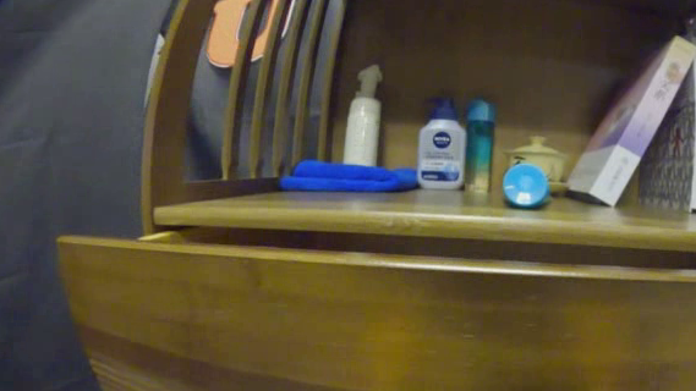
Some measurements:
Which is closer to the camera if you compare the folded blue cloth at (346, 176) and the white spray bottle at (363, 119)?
folded blue cloth
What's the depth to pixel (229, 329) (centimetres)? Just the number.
15.5
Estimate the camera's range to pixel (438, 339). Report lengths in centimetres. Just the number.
12.4
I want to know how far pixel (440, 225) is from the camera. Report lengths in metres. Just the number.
0.199
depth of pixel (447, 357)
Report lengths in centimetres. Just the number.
12.3
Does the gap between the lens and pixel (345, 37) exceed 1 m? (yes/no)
no
